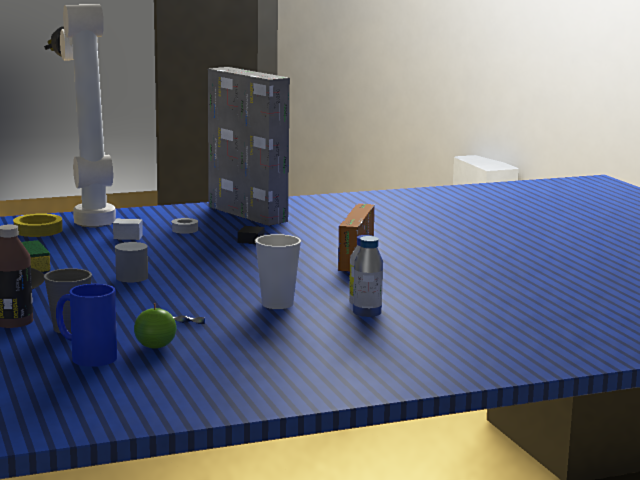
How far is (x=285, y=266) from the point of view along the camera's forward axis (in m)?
1.997

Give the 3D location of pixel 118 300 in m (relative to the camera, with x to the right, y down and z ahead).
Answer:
(-0.345, 0.104, 2.051)

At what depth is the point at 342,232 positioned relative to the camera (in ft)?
7.287

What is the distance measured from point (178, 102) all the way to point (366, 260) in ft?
6.981

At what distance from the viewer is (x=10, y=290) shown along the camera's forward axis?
6.210 feet

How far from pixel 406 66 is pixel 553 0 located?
100.4cm

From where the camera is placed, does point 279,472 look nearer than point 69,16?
No

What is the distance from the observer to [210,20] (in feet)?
12.912

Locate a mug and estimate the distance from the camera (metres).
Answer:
(90, 324), 1.737 metres

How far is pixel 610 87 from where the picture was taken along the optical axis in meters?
4.760

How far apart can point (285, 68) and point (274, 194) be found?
416.7cm

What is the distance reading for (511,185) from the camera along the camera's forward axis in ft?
9.750

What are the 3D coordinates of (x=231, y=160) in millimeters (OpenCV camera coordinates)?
(-193, -173, 2609)

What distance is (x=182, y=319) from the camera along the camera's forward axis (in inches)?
76.51

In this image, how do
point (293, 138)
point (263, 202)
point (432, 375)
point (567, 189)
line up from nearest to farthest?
point (432, 375) < point (263, 202) < point (567, 189) < point (293, 138)

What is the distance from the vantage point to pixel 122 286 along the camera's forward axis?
2.127m

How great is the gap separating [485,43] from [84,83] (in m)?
3.127

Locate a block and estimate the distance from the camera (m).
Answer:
(127, 229), 2.421 m
